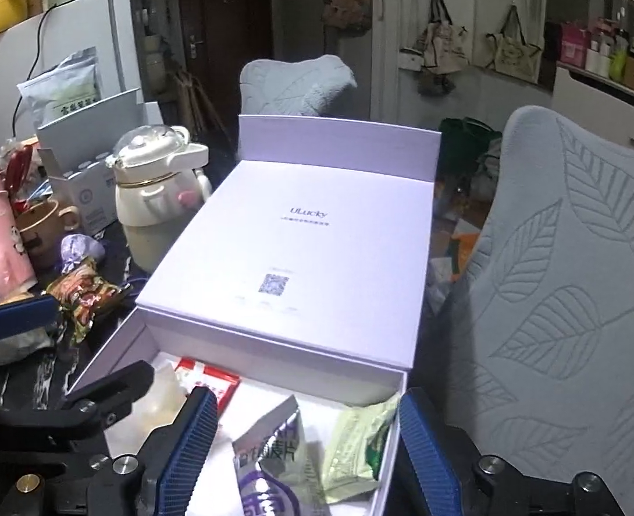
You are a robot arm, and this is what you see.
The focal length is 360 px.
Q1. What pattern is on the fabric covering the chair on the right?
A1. Large leaves

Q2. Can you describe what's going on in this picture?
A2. An open pale box holding a few snack-like packets sits in front of black gripper jaws with blue ridged pads. To the left is a cluttered dark table with a small appliance, a mug and other packages, and to the right is a chair with a light fabric cover. Bags hang in the background near a dark door.

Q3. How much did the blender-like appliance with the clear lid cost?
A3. The photo can't tell us what that appliance cost.

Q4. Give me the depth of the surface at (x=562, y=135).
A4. Maybe 31.3 cm.

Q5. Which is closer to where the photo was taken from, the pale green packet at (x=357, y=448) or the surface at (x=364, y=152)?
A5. I'd say the pale green packet at (x=357, y=448).

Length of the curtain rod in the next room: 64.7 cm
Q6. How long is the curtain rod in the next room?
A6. The curtain rod in the next room is 64.7 cm long.

